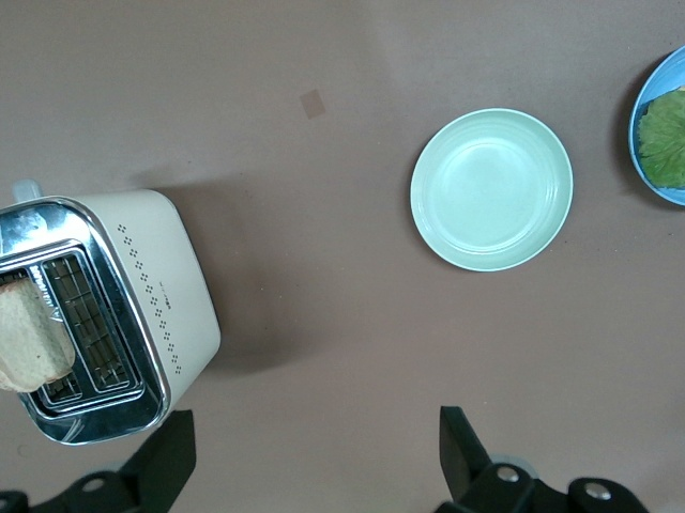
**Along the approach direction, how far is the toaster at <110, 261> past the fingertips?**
~22.2 cm

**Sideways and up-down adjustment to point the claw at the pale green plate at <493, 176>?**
right 19.6 cm, then up 13.6 cm

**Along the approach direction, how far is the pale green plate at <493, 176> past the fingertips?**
~37.0 cm

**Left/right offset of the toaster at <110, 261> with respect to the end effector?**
left 20.8 cm

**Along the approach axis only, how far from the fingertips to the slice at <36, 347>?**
~22.5 cm

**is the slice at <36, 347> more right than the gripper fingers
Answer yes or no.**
no

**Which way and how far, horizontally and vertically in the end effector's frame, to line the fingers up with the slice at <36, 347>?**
left 28.5 cm, then down 4.1 cm

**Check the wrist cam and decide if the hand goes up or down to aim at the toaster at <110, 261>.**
up

